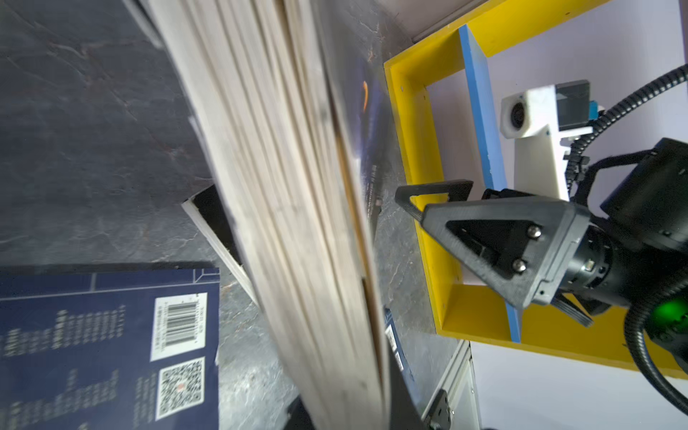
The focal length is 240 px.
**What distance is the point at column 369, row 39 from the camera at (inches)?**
17 inches.

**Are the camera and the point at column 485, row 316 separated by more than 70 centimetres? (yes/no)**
No

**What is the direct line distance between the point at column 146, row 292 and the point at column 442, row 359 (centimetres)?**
Straight line: 54 centimetres.

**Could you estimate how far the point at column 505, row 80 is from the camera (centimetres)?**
Its depth is about 52 centimetres.

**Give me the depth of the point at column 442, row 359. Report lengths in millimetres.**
It's about 504 millimetres away.

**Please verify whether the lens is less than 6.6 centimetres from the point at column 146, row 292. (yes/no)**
No

